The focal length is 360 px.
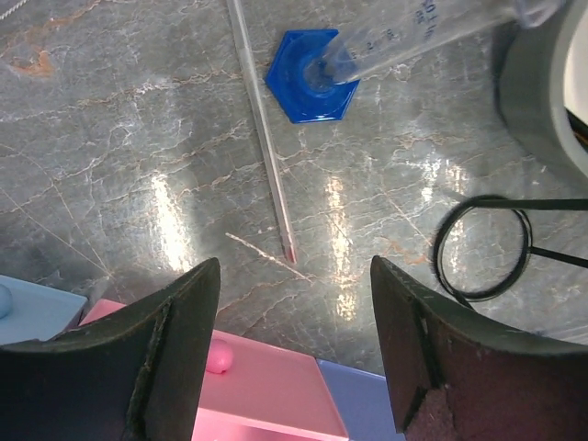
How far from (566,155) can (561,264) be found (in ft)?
0.45

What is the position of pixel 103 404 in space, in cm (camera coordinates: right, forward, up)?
(-3.4, 6.2, -3.2)

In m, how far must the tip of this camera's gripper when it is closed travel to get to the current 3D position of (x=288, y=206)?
0.09

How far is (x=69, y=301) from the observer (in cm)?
21.1

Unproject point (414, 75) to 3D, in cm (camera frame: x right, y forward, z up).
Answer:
(7.3, 22.7, 9.3)

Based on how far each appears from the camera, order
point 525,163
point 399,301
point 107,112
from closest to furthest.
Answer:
point 399,301 < point 107,112 < point 525,163

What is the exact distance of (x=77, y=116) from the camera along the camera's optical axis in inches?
7.69

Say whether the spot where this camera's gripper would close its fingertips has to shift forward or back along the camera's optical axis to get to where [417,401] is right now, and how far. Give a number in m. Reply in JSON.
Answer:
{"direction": "back", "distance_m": 0.056}

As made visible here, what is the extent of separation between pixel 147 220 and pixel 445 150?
198mm

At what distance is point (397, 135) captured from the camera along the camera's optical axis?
0.23m

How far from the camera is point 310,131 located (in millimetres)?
223

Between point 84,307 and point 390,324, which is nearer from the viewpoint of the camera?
point 390,324

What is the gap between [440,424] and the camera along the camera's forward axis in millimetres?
79

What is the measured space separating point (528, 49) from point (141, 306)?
0.23 metres

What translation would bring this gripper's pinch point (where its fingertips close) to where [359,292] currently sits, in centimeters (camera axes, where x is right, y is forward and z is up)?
(4.5, 10.7, -3.1)

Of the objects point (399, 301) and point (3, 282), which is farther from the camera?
point (3, 282)

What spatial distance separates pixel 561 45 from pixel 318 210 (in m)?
0.15

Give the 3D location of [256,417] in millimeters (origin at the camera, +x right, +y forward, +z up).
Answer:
(-21, 176, -96)

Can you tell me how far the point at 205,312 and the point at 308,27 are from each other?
0.562ft

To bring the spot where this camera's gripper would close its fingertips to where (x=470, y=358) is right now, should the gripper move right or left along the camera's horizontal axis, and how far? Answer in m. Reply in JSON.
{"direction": "right", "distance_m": 0.032}

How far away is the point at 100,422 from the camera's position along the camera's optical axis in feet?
0.21

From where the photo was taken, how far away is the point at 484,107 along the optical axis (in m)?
0.24

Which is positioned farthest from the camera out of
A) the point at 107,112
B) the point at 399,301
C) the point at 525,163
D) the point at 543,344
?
the point at 525,163

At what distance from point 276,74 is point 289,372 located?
183mm

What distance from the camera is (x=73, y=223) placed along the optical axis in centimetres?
20.8

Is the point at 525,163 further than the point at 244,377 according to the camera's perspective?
Yes

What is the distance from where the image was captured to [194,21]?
196 millimetres
